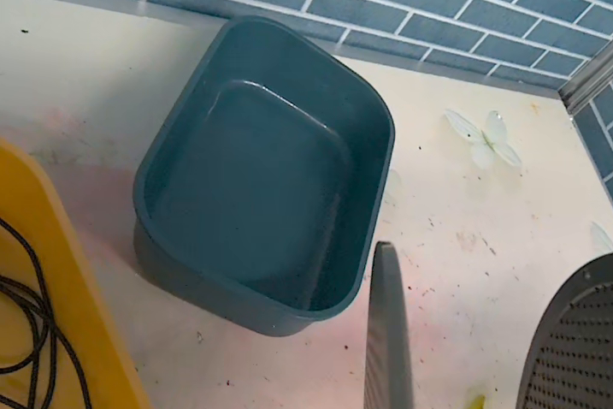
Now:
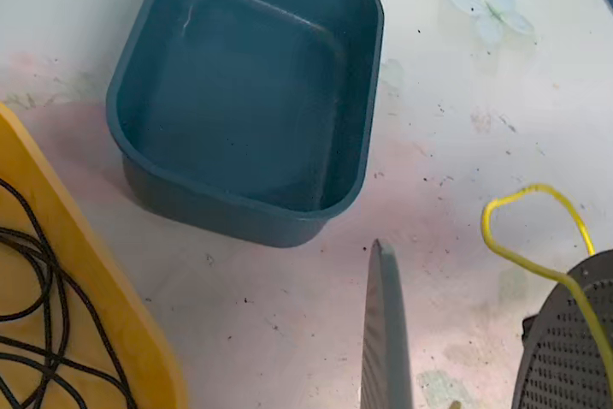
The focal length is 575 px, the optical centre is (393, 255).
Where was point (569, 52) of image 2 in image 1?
[550, 187]
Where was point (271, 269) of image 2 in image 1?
[256, 355]
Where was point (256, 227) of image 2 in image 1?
[251, 315]
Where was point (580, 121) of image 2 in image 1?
[553, 253]
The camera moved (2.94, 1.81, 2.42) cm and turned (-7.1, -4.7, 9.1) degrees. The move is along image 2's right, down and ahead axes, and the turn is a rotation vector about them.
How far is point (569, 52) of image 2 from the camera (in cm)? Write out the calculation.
Match in image 1: (550, 187)
Lens distortion: small, but non-square pixels can throw off triangulation
Estimated depth ~ 68.2 cm
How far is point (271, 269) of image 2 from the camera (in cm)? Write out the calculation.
Match in image 1: (256, 355)
Lens distortion: small, but non-square pixels can throw off triangulation
Estimated depth ~ 41.1 cm
